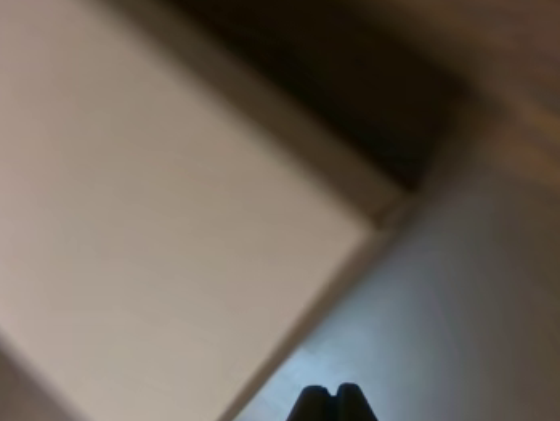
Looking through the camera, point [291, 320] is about 0.17 m away.
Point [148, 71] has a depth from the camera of 0.18 m.
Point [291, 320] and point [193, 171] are 0.06 m apart.
